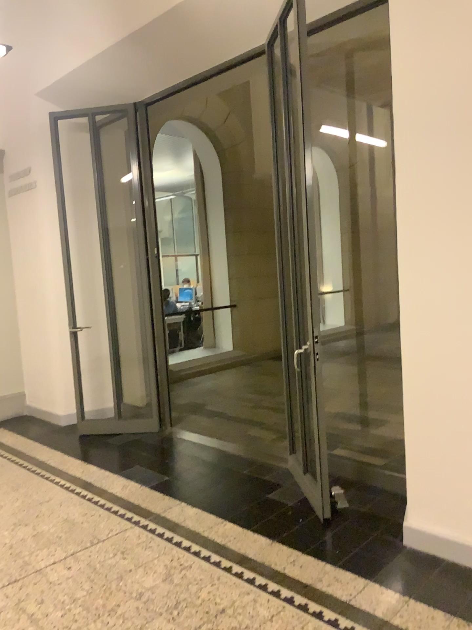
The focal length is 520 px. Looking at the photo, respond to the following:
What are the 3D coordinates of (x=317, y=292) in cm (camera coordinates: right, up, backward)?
(48, 9, -308)

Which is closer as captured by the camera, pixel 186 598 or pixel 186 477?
pixel 186 598

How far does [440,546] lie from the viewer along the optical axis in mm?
2658

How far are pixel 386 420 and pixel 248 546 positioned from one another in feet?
7.72

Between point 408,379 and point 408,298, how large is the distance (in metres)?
0.42

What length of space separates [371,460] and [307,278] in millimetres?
1699

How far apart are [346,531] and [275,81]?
9.69 feet

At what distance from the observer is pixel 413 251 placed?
2.62 metres

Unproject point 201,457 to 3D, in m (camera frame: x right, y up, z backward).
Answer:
(-0.27, -1.21, -4.22)

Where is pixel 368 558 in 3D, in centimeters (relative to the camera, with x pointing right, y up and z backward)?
(68, -128, -267)

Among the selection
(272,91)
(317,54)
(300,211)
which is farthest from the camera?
(317,54)

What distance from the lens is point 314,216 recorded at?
9.78 feet

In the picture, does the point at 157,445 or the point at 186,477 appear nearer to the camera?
the point at 186,477

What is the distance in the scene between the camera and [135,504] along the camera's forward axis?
11.3 ft

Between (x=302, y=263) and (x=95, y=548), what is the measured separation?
1981 mm

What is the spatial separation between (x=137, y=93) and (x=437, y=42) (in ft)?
10.1

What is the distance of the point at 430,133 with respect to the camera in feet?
8.27

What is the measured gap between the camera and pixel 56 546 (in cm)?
297

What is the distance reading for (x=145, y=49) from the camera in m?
4.27

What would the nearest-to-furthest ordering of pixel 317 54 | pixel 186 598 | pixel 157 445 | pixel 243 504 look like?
pixel 186 598
pixel 243 504
pixel 317 54
pixel 157 445

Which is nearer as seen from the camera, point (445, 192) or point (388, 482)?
point (445, 192)

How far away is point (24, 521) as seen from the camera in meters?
3.30

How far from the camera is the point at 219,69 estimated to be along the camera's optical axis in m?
4.16
